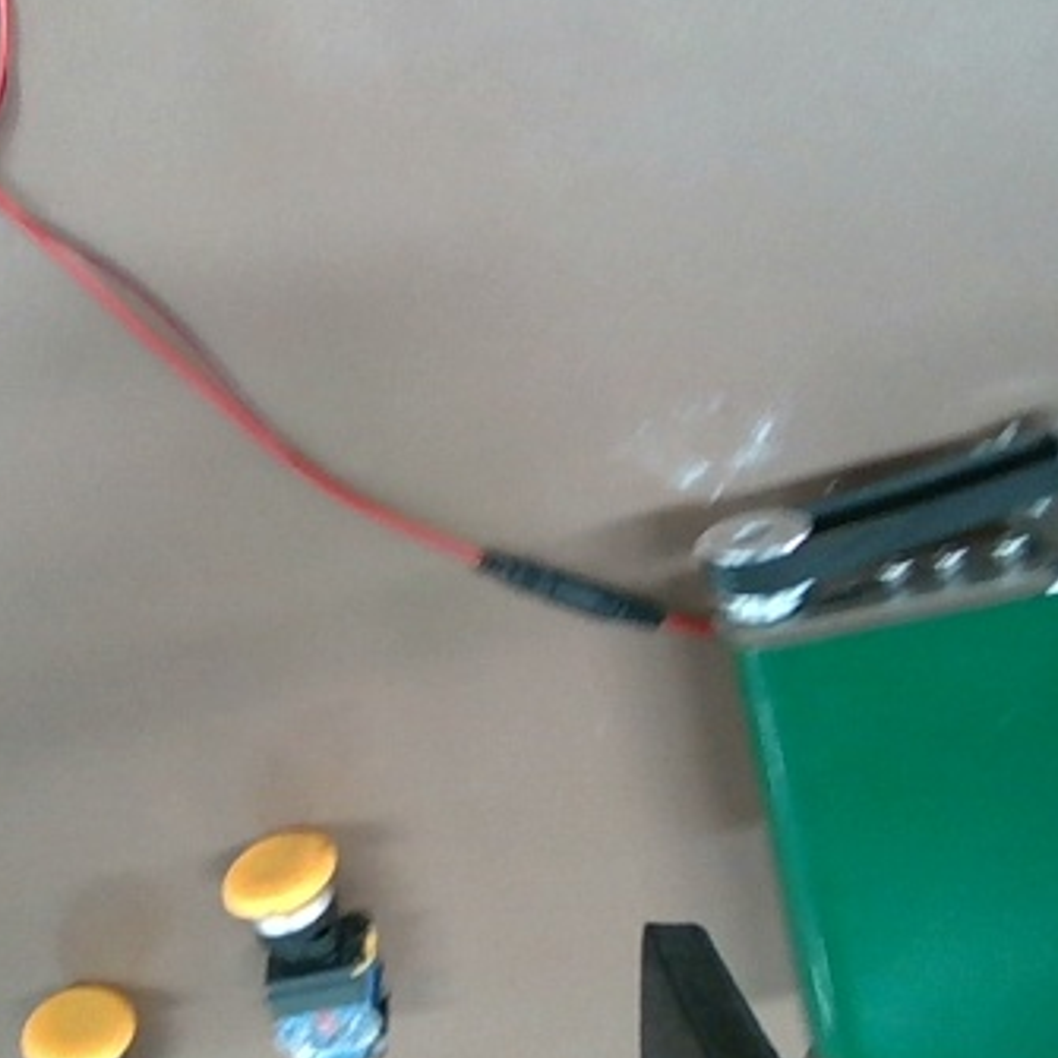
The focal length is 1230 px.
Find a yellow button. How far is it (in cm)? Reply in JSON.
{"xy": [279, 873], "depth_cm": 40.4}
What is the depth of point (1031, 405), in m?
0.36
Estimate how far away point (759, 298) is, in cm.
35.6
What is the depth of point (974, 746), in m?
0.32
